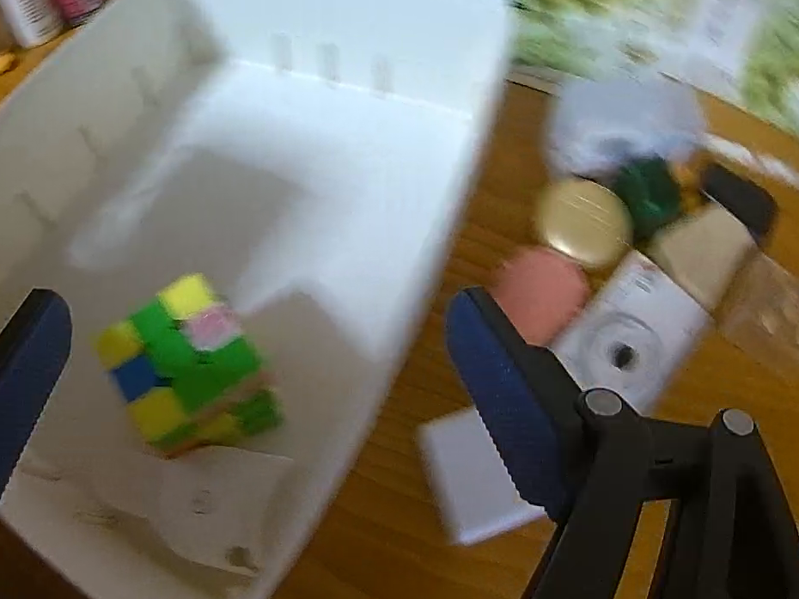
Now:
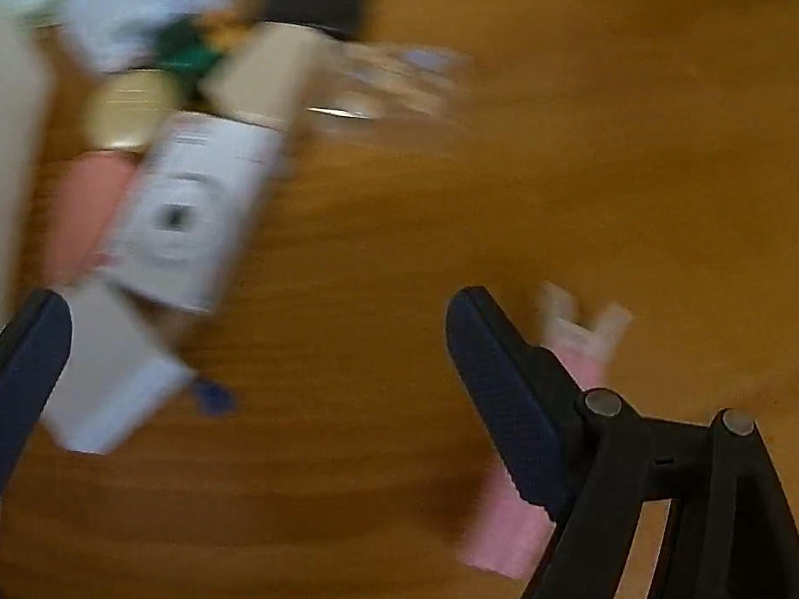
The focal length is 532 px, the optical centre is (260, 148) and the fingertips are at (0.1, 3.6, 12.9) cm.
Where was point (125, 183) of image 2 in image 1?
[580, 300]
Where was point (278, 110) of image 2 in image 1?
[710, 291]
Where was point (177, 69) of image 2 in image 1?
[639, 206]
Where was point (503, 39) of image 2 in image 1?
out of view
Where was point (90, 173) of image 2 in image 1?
[541, 269]
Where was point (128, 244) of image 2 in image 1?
[577, 363]
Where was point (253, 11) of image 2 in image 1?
[699, 180]
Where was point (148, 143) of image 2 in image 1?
[605, 269]
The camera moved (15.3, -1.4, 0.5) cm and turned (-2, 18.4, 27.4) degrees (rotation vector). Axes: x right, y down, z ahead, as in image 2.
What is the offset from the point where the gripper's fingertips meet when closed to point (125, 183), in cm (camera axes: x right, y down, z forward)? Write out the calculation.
In image 1: (580, 300)
Lens distortion: too large to triangulate
Depth by eye ~ 24.5 cm
Right of the camera ~ -6.4 cm
Down from the camera ~ 1.7 cm
From the fingertips = (right, down, depth) - fingertips = (-6.4, 1.7, 24.5) - (0.1, 3.6, 12.9) = (-6.5, -1.9, 11.6) cm
Is that point where the fingertips would close? no
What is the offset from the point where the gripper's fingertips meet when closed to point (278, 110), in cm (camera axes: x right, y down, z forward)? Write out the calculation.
In image 1: (710, 291)
Lens distortion: too large to triangulate
Depth by eye ~ 23.8 cm
Right of the camera = (x - centre x) * depth / focal length = (278 - 260) * 23.8 / 532 = 0.8 cm
Down from the camera = (y - centre y) * depth / focal length = (110 - 148) * 23.8 / 532 = -1.7 cm
From the fingertips = (right, down, depth) - fingertips = (0.8, -1.7, 23.8) - (0.1, 3.6, 12.9) = (0.7, -5.3, 10.9) cm
Is that point where the fingertips would close? no
